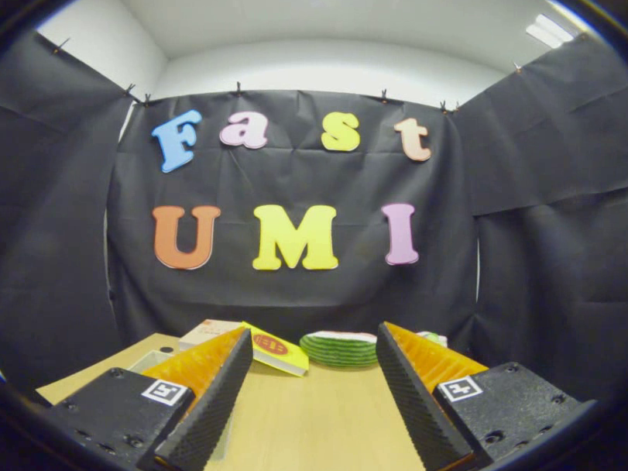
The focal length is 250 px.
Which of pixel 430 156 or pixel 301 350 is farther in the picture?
pixel 430 156

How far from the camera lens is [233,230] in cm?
99.0

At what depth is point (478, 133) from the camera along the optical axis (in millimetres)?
922

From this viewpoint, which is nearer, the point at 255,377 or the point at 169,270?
the point at 255,377

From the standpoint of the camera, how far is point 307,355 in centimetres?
78.2

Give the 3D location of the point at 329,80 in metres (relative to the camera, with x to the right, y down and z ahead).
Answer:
(0.089, -0.970, 1.116)

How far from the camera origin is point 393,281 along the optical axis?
1.026 m

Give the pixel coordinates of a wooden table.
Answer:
[311,425]

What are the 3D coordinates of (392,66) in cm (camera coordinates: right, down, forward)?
(51.1, -122.5, 116.2)

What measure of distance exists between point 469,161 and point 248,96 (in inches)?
46.45

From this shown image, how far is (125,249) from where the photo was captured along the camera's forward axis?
0.884 m

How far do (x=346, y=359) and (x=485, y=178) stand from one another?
1.047m

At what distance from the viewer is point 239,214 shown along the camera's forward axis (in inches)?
39.30

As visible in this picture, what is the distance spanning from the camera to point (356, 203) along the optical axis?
1045 mm

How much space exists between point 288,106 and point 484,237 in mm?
1174

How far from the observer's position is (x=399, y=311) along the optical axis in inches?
40.24

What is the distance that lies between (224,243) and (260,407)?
2.390 ft
